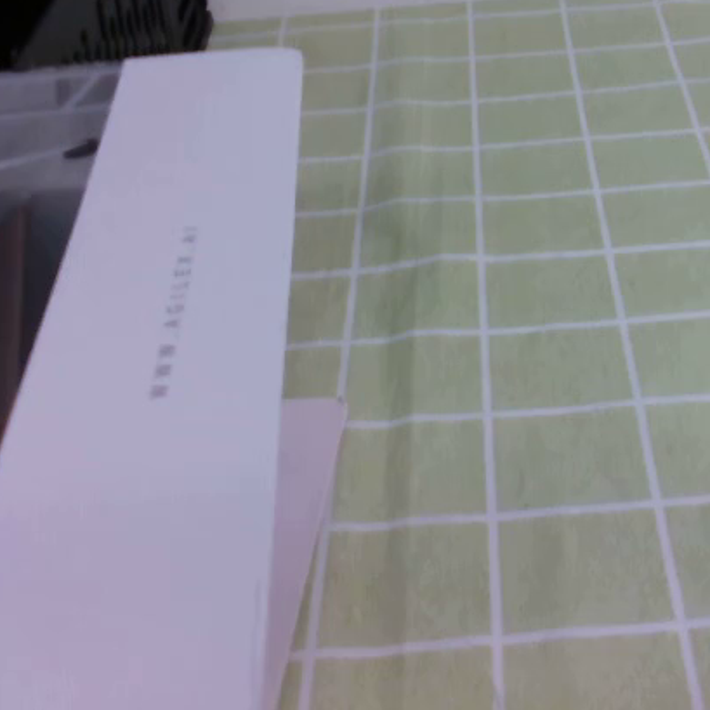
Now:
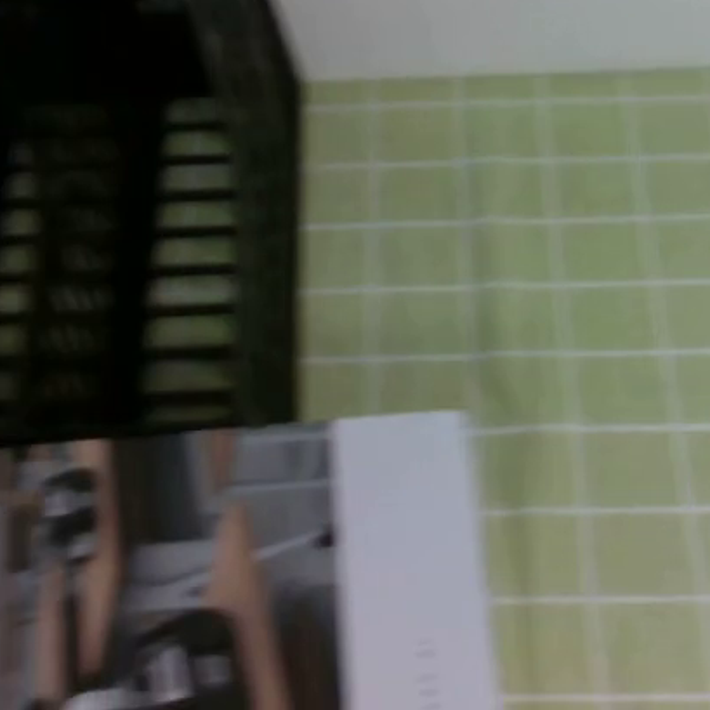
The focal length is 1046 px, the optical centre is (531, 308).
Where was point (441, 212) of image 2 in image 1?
[348, 101]
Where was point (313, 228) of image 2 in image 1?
hidden
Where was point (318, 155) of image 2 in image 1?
hidden
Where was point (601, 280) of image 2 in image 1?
[529, 143]
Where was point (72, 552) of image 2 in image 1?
out of view
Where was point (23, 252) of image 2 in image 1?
out of view
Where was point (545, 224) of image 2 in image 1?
[466, 105]
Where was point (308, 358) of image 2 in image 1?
hidden
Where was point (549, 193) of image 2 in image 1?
[471, 82]
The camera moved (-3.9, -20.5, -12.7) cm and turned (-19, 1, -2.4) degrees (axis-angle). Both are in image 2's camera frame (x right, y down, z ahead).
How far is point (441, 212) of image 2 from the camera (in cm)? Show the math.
Same point in image 1: (348, 101)
Lens distortion: small
Without the rotation = (348, 101) rotated by (19, -1, 2.4) degrees = (321, -312)
Disparity in y = -312 - 212 = -524 px
Pixels from centre = -312 - 308 = -620 px
Depth = (focal length * move down - pixels from centre * move ahead) / disparity = (1046 * (-20.5) - (-620) * (-12.7)) / (-524) = (-21443 - 7874) / (-524) = -29317 / (-524) = 55.9 cm
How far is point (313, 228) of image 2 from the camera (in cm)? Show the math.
Same point in image 1: hidden, so can't triangulate
Depth by eye ≈ 55.5 cm
